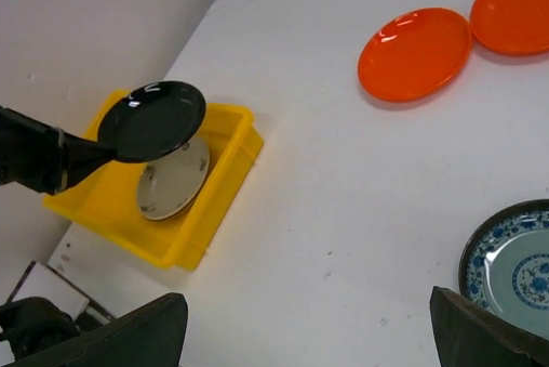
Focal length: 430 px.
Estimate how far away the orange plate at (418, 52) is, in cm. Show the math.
Real size ≈ 14.8 cm
Opposite edges: (364, 88), (465, 20)
Size in the image = √((465 - 364)² + (88 - 20)²) = 122 px
Distance = focal length · real size / size in the image = 430 · 14.8 / 122 = 52.2 cm
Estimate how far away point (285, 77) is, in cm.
66.2
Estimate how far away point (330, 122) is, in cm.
58.5
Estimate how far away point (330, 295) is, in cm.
48.5
